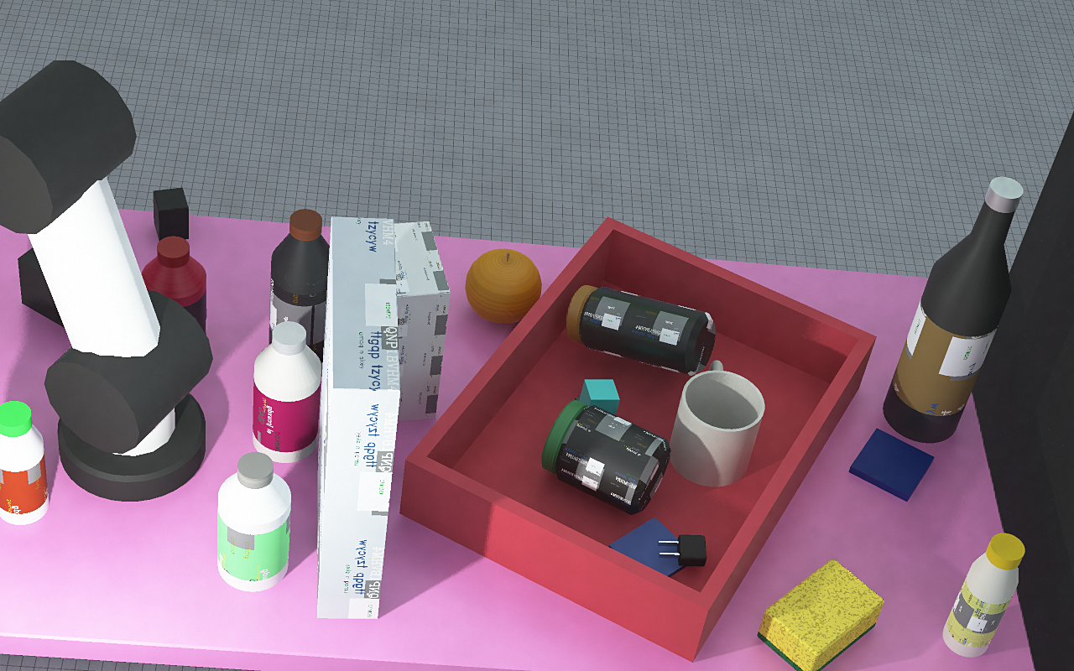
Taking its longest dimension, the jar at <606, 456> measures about 0.4 ft.
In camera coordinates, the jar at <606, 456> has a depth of 5.7 ft.
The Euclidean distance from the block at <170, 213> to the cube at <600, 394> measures 1.6 ft.
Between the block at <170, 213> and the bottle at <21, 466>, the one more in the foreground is the bottle.
